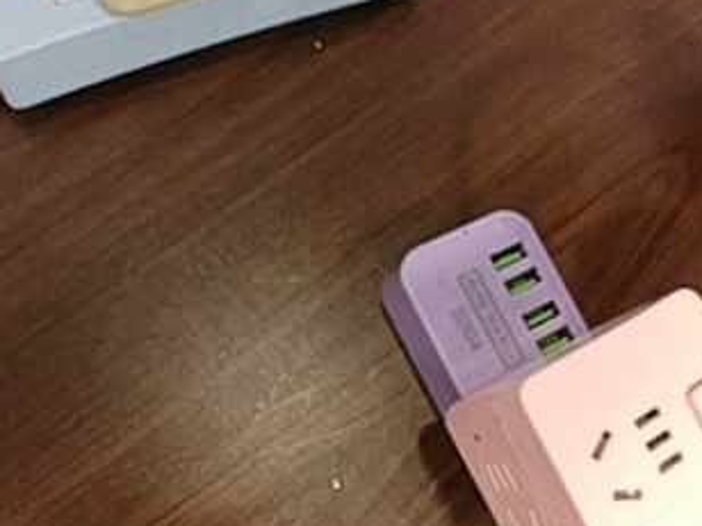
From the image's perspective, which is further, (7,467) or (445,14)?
(445,14)

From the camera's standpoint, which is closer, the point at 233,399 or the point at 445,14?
the point at 233,399

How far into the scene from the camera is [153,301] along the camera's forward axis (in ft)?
0.834

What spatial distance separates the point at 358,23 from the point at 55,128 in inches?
4.90

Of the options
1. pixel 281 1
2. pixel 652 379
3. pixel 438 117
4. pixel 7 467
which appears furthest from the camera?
pixel 438 117

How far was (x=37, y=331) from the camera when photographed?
0.246 m

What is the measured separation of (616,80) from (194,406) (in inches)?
8.43

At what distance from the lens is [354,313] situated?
26.3 centimetres

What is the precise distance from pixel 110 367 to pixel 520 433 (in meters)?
0.139

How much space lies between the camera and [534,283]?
0.243 metres

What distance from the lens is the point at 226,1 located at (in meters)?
0.253

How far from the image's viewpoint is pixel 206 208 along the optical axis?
0.872ft

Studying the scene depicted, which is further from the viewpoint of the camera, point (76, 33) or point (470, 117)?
point (470, 117)

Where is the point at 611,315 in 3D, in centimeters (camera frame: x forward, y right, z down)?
(27.6, 9.7, 2.0)

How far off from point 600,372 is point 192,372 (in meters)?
0.135

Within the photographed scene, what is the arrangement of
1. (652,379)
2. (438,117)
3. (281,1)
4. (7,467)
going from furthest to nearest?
1. (438,117)
2. (281,1)
3. (7,467)
4. (652,379)

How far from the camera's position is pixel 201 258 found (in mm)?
260

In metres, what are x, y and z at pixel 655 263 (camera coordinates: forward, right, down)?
(0.284, 0.119, 0.001)

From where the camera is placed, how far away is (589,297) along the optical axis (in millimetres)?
276

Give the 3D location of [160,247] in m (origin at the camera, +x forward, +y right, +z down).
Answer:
(0.260, -0.066, -0.005)

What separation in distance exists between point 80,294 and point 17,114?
2.91 inches

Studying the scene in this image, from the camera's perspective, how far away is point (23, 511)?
0.228 m

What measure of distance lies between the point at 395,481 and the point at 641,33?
22.1 cm
